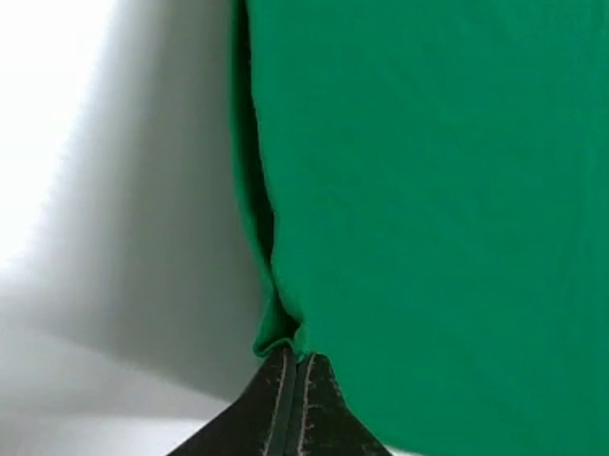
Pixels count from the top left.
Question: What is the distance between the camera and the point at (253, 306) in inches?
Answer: approximately 10 in

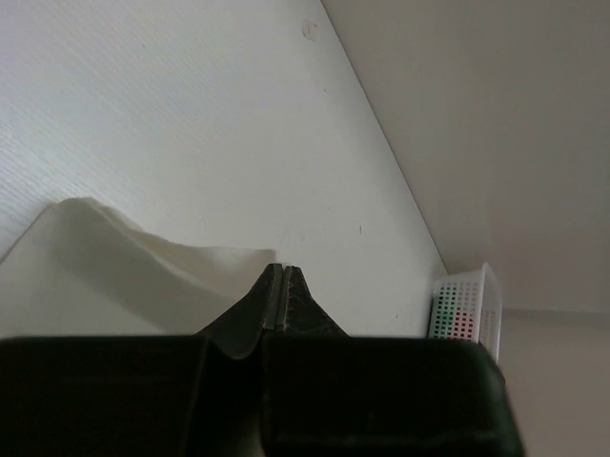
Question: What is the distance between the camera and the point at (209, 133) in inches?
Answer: approximately 13 in

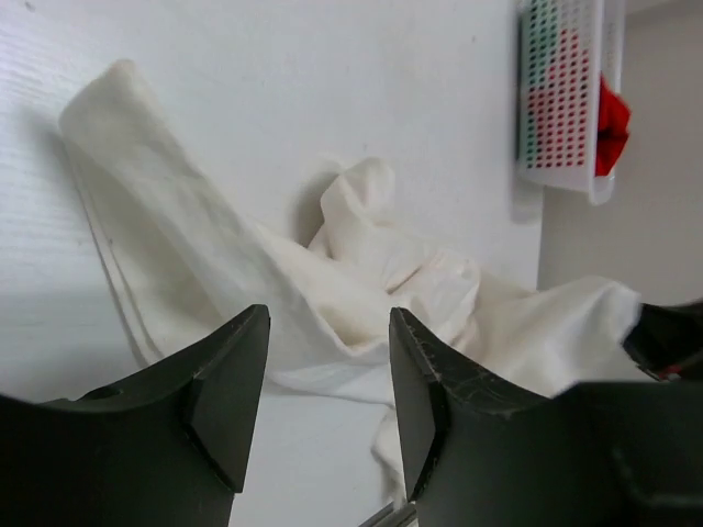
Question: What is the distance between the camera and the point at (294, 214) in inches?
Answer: approximately 10 in

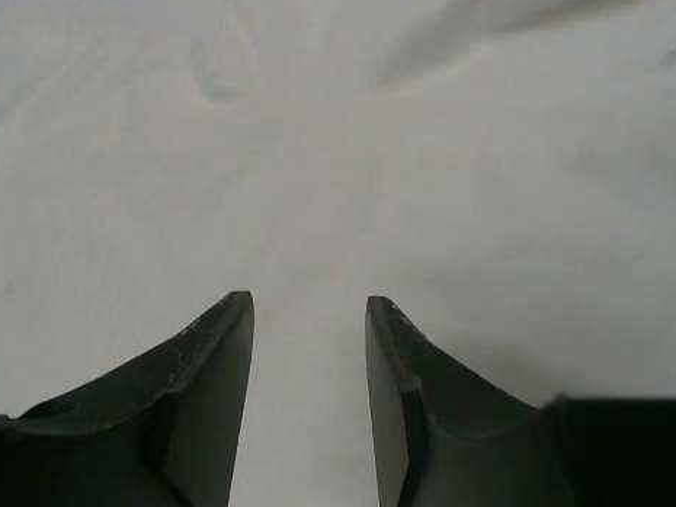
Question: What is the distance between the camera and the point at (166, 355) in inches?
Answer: approximately 4 in

